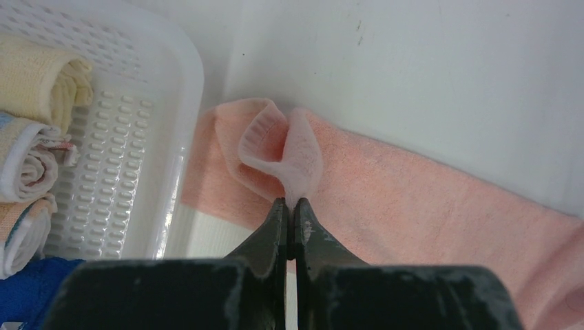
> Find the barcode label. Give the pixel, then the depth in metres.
I can't tell, because I don't see any barcode label.
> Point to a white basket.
(186, 62)
